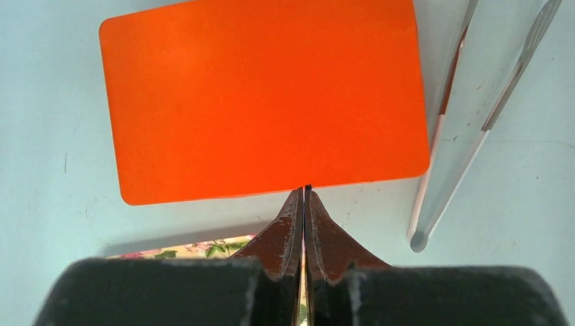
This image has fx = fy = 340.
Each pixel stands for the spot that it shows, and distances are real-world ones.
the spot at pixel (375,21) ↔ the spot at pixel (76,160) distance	16.3 inches
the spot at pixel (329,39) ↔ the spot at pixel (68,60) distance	14.5 inches
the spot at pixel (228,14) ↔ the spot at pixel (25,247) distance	16.8 inches
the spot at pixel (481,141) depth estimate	13.1 inches
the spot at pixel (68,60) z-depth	18.3 inches
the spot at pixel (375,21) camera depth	11.8 inches
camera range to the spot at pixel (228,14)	13.1 inches
